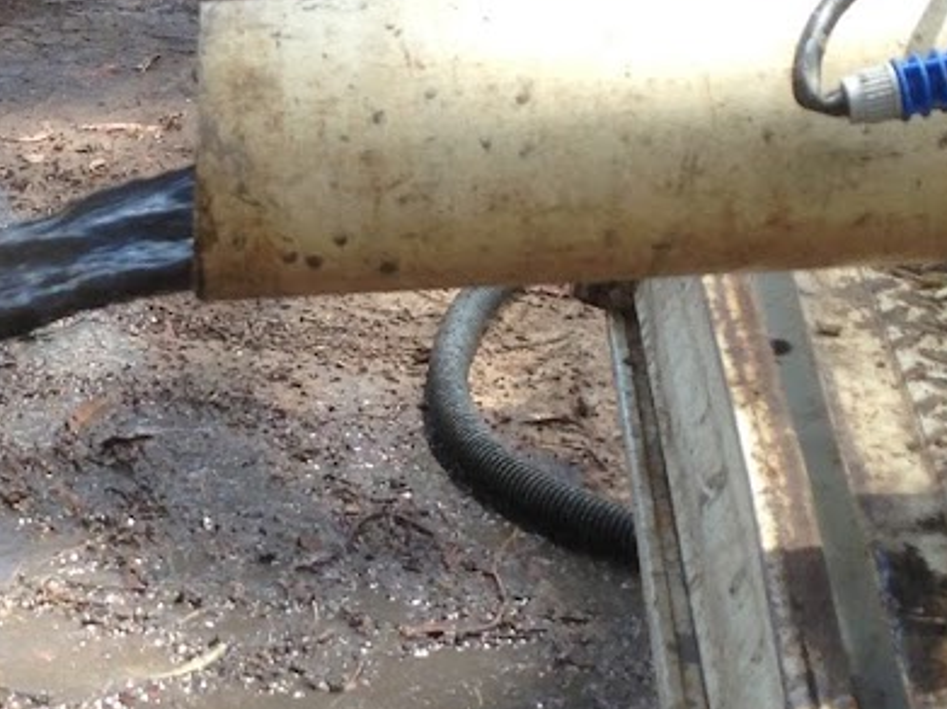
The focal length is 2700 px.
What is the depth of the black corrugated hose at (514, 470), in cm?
335.4
